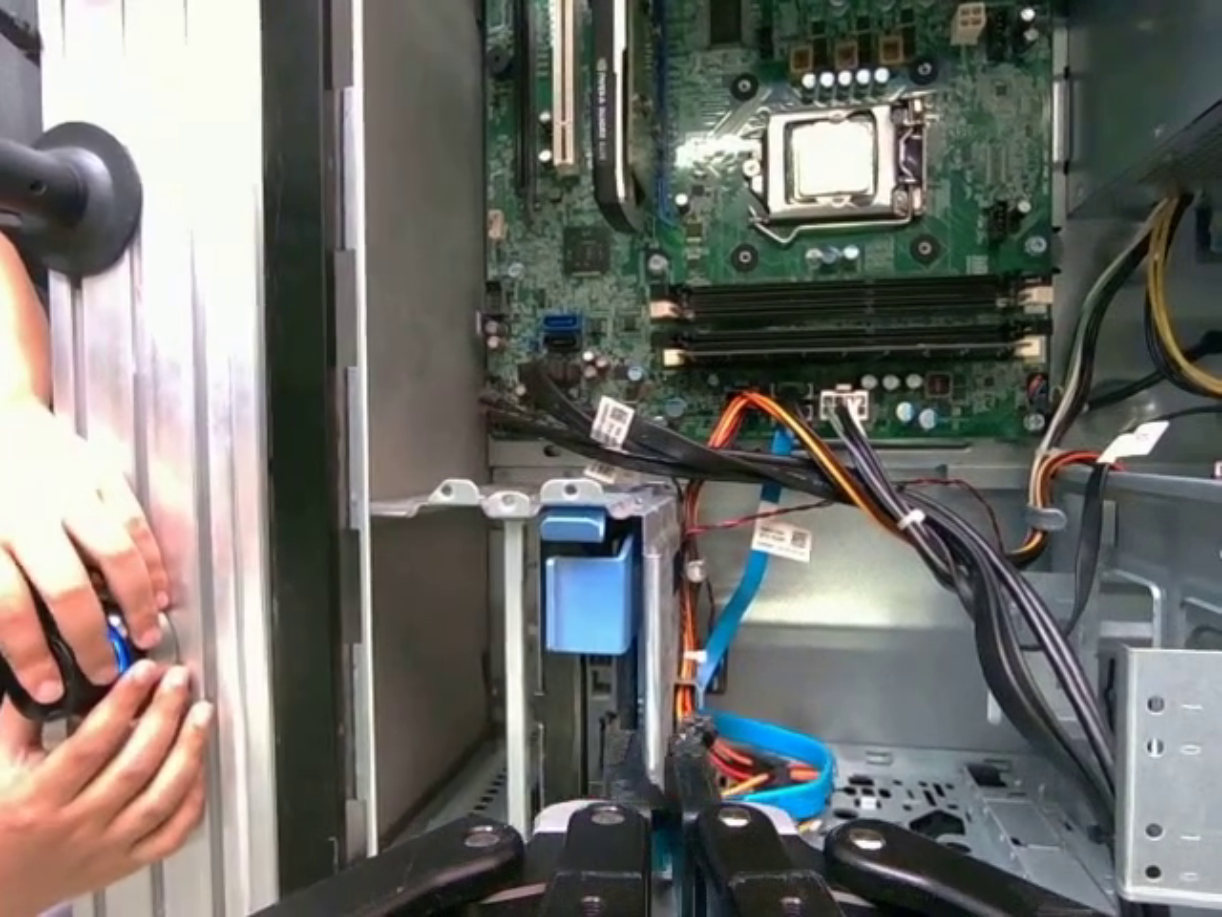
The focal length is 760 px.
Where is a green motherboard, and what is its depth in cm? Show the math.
Pixel: (837, 161)
Endpoints: (487, 220), (1051, 220)
Span in pixels = 1051 − 487 = 564 px
Physical span ≈ 24.1 cm
Depth = focal length × physical span / span in pixels = 760 × 24.1 / 564 = 32.5 cm
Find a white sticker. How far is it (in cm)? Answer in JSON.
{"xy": [613, 419], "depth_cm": 27.2}
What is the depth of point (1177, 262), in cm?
30.6
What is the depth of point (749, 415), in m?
0.331
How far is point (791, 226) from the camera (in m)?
0.327
